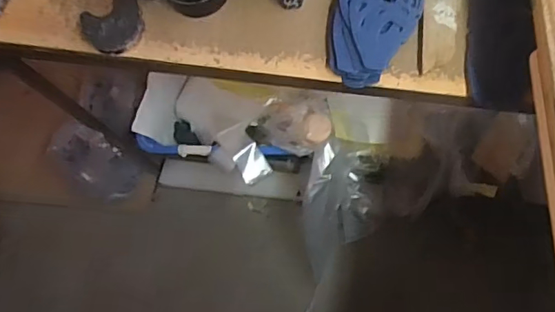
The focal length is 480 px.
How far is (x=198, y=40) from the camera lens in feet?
2.52

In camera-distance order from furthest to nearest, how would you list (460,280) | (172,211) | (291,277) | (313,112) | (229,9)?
(172,211)
(291,277)
(460,280)
(313,112)
(229,9)

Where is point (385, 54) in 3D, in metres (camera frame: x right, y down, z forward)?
(0.154, -0.144, 0.663)

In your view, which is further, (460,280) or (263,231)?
(263,231)

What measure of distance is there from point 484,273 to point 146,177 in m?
0.93

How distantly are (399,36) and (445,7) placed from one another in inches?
4.10

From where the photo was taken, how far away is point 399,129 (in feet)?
3.60

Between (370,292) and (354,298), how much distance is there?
0.04 meters

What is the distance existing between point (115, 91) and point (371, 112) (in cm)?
61.6

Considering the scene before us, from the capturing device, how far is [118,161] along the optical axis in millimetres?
1342

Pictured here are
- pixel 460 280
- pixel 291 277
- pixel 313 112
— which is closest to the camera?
pixel 313 112

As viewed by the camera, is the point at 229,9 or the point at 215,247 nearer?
the point at 229,9

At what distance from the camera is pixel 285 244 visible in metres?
1.36

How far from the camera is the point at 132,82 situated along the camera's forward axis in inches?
50.04

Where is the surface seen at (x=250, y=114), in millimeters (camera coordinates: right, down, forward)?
(-51, -94, 1100)

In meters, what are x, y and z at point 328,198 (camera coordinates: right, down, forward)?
(0.124, 0.095, 1.121)

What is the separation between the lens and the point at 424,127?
1084mm

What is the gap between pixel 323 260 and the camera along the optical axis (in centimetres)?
117.6

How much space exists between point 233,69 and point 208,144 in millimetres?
414

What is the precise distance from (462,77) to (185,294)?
1.10 meters

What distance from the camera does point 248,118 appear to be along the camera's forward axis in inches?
43.20

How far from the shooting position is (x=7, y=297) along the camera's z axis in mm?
1504

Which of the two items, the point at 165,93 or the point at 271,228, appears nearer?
the point at 165,93
